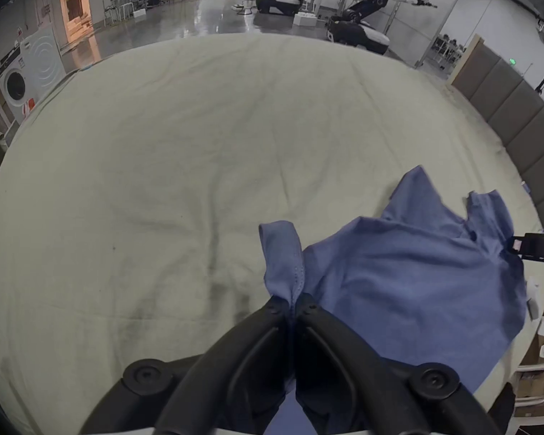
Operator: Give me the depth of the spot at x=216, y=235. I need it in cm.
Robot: 20.7 centimetres from the camera.
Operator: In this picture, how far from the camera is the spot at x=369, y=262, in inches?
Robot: 6.9 inches.
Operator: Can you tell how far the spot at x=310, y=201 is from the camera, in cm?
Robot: Estimated at 23.5 centimetres.
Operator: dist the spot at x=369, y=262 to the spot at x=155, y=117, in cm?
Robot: I get 36.7 centimetres.
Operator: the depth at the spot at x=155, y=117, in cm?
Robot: Roughly 27.6 centimetres.
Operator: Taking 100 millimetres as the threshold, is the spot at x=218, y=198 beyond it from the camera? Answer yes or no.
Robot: yes
